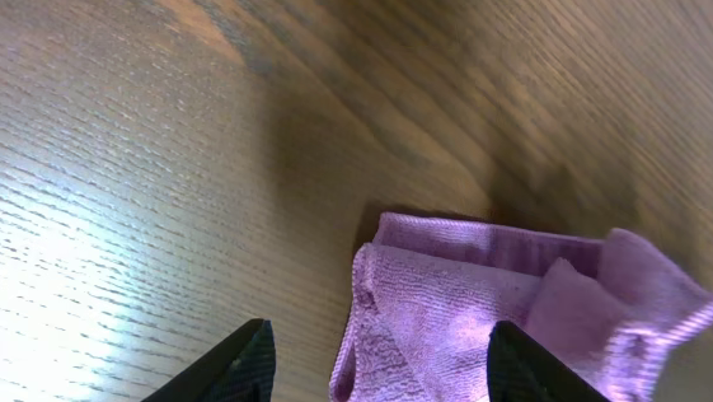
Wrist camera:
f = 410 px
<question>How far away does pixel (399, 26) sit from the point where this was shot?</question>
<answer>0.20 m</answer>
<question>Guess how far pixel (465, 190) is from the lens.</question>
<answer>0.23 m</answer>
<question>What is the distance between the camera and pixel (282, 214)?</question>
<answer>0.20 m</answer>
